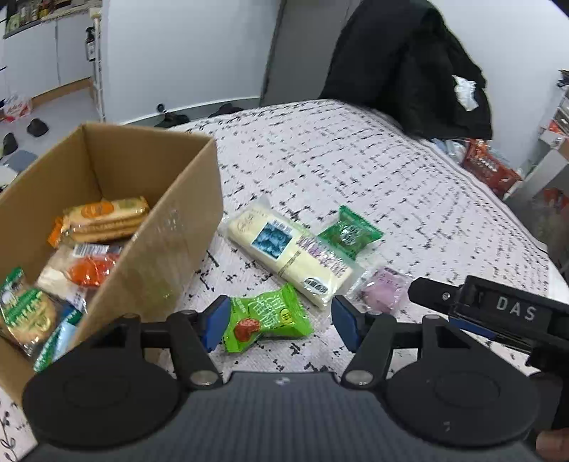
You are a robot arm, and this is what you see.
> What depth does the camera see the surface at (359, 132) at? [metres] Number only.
0.445
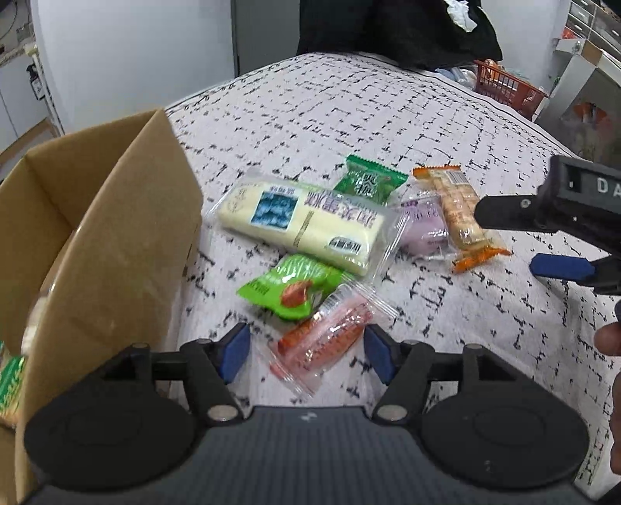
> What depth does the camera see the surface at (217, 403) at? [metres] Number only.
0.063
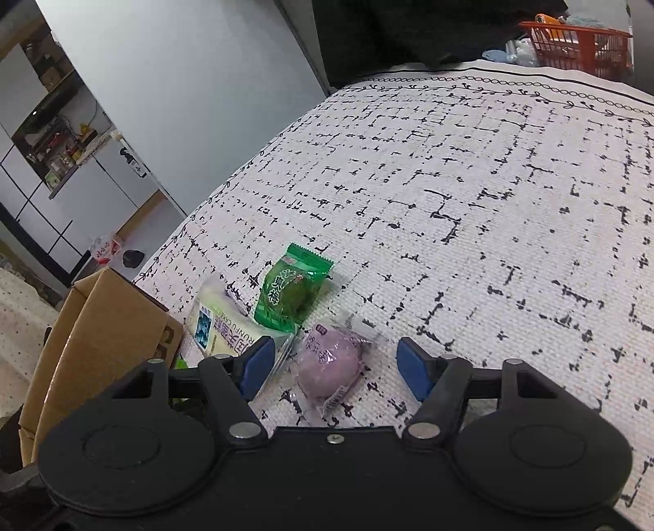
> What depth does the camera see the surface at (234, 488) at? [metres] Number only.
0.040
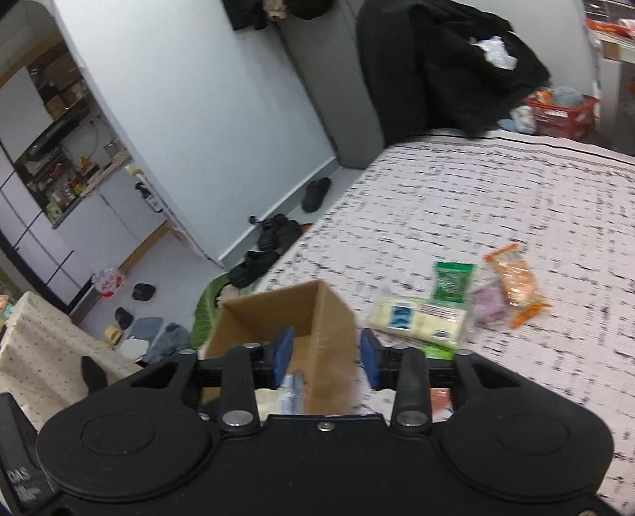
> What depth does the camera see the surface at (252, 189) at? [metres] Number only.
1.438
